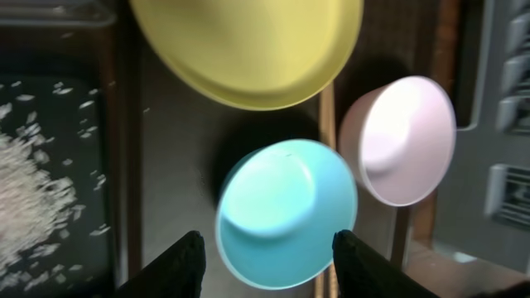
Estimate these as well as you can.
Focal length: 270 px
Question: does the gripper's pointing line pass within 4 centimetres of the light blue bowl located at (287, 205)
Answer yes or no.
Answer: no

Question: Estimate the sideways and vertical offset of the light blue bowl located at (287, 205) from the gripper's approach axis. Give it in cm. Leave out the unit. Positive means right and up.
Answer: (2.0, -8.9)

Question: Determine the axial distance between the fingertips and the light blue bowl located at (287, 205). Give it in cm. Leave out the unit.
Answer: 13.6

